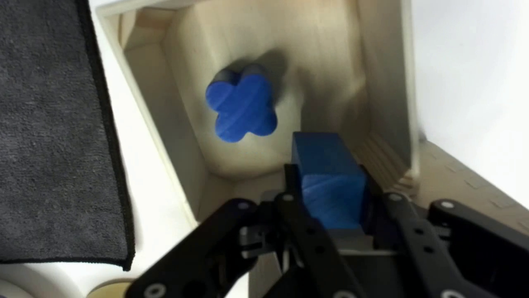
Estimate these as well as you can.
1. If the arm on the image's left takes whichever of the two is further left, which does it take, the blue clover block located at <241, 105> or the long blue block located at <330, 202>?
The blue clover block
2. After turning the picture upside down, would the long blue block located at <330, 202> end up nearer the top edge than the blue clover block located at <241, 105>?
Yes
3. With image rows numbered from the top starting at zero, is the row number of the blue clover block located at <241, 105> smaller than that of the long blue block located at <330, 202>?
Yes
